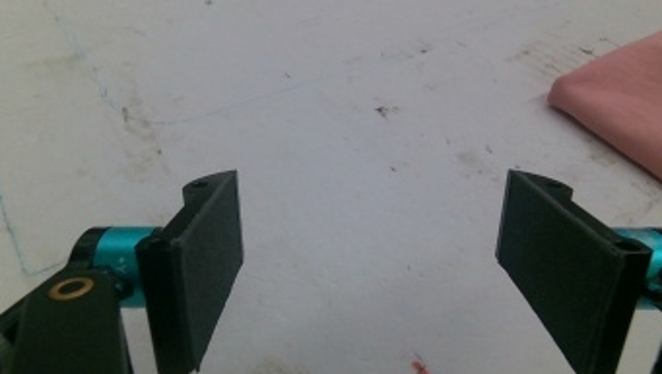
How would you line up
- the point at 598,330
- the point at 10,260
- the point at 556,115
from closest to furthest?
1. the point at 598,330
2. the point at 10,260
3. the point at 556,115

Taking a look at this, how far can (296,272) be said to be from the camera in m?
0.155

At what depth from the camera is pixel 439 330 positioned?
0.144 metres

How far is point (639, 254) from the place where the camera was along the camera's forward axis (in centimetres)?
7.0

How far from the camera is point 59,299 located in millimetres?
64

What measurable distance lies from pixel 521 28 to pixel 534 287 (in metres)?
0.281

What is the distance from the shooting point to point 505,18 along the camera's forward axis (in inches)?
12.82

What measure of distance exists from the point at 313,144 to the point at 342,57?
0.085 m

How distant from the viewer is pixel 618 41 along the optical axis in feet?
1.044

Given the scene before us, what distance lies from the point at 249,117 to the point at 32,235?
10.5cm

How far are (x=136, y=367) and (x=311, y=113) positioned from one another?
0.462ft

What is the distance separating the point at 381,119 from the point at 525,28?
174 mm

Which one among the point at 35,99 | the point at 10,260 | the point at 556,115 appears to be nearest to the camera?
the point at 10,260

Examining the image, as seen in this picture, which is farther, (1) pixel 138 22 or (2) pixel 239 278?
(1) pixel 138 22

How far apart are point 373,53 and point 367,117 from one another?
0.066 m

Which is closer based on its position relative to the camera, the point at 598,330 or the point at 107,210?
the point at 598,330

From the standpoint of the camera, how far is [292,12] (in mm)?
294

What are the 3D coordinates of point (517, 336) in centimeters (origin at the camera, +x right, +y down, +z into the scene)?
(6.5, 5.3, 14.6)

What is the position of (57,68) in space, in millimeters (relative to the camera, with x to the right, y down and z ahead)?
(-145, -63, 224)

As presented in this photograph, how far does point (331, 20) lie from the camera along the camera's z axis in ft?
0.959

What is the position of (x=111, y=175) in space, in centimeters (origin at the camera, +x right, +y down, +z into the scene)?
(-9.2, -0.5, 17.8)

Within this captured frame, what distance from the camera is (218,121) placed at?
208 mm

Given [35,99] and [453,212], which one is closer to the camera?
[453,212]
